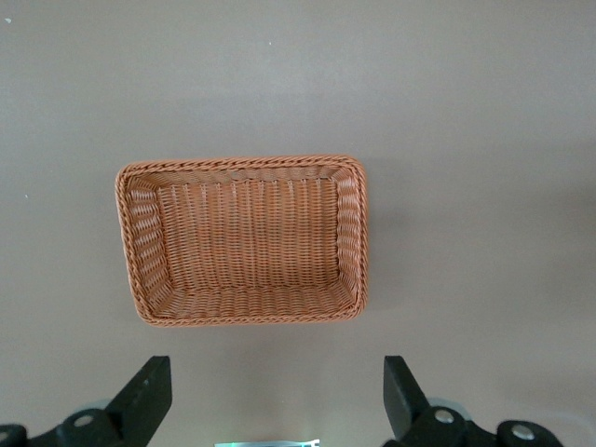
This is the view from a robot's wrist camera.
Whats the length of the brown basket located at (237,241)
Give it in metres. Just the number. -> 0.340
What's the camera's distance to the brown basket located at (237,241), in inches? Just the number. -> 22.3
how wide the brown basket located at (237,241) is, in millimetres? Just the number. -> 240
